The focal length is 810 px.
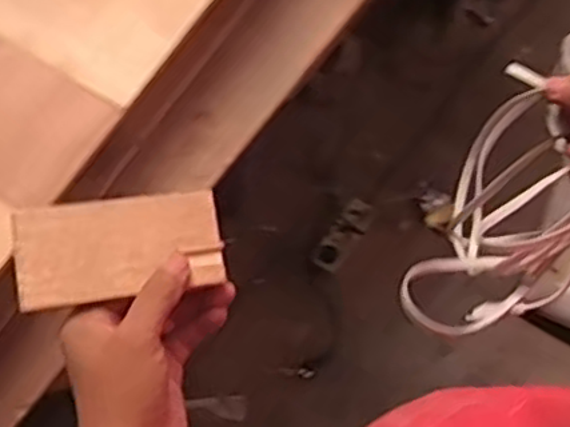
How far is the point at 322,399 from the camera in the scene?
154.6 cm

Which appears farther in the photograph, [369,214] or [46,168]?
[369,214]

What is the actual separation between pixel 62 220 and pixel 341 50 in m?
1.141

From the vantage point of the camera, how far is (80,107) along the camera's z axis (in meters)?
0.688

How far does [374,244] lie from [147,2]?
0.901 m

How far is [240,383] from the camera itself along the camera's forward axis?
5.015ft

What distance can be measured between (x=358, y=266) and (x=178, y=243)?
3.422 feet

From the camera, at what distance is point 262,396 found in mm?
1529

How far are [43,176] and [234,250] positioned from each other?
2.976ft

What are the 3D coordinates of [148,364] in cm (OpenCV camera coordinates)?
(-7.9, 8.8, 47.8)

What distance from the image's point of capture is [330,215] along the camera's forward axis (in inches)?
62.30

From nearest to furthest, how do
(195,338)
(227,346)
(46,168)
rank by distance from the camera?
(195,338) → (46,168) → (227,346)

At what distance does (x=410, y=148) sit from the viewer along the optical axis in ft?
5.339

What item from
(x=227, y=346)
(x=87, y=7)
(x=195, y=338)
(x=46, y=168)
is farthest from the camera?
(x=227, y=346)

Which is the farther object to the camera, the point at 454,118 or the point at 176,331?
the point at 454,118

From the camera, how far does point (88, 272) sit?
0.510 meters

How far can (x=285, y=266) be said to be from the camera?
1.557 meters

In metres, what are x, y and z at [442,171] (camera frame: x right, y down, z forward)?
(0.317, -0.085, 1.627)

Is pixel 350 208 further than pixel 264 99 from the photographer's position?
Yes

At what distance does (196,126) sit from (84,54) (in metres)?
0.125

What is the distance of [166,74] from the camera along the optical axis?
0.776m

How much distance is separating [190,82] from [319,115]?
2.688 feet

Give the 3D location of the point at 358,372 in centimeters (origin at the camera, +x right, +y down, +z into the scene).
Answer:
(14.1, 30.6, 155.6)
